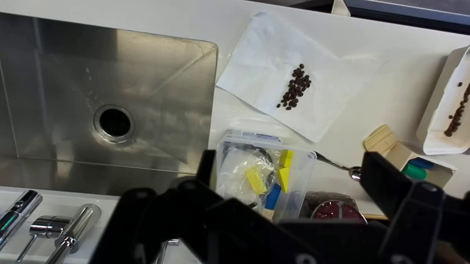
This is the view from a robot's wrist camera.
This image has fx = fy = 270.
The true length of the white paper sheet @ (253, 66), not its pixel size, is 277 mm.
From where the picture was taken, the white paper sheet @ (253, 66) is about 565 mm away.
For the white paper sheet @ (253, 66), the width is 181 mm.
